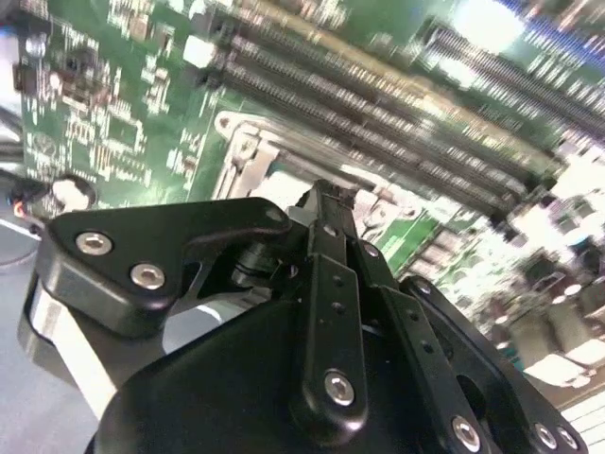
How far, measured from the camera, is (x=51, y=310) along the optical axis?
0.070m

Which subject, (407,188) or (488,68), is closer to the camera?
(488,68)

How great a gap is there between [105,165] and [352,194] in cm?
12.7

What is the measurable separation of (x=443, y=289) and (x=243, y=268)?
133 millimetres

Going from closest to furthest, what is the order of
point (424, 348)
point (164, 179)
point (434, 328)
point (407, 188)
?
point (424, 348) < point (434, 328) < point (407, 188) < point (164, 179)

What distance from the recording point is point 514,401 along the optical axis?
84 millimetres

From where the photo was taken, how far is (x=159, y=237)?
0.260 feet

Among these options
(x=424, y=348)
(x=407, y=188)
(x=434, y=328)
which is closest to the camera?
(x=424, y=348)

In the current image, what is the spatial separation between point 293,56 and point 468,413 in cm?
12.9

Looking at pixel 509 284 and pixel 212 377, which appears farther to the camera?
pixel 509 284

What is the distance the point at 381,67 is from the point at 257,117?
5.5 cm

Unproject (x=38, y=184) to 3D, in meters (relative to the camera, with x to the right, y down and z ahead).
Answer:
(-0.145, -0.022, 0.205)

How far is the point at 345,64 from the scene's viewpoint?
5.59 inches

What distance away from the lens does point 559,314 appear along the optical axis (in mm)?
190

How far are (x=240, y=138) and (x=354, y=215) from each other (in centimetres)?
6.2

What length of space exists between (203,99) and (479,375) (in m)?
0.145

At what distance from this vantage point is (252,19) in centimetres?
13.7

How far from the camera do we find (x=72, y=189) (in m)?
0.197

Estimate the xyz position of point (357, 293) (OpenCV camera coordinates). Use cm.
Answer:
(1.4, 1.7, 9.1)

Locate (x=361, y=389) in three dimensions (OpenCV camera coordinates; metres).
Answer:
(0.011, 0.028, 0.065)

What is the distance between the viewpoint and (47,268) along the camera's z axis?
0.217 ft

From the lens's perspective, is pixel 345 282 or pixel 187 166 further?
pixel 187 166

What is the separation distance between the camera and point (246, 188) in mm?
177
